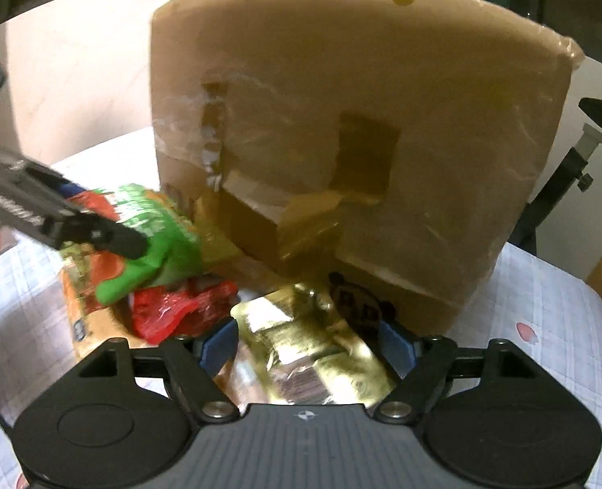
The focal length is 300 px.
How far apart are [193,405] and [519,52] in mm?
134

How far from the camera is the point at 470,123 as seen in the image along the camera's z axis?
86 mm

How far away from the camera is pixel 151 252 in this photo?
170mm

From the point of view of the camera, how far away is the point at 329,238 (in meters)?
0.14

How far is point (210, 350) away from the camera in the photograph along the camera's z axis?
9.5cm

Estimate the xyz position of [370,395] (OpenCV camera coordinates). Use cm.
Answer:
(3.2, 7.1, 12.7)

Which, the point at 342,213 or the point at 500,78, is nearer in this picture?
the point at 500,78

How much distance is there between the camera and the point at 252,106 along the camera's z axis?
14.6 centimetres

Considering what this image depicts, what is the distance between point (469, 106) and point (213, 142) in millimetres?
150

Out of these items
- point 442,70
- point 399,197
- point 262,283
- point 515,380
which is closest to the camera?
point 515,380

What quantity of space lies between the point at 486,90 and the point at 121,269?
0.20 m

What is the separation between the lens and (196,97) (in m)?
0.17

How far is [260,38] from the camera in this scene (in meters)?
0.12

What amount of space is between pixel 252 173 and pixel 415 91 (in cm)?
10.2

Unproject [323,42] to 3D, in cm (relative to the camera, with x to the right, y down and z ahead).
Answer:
(0.9, -8.3, 10.3)

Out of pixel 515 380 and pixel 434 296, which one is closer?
pixel 515 380

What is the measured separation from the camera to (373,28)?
0.288 feet
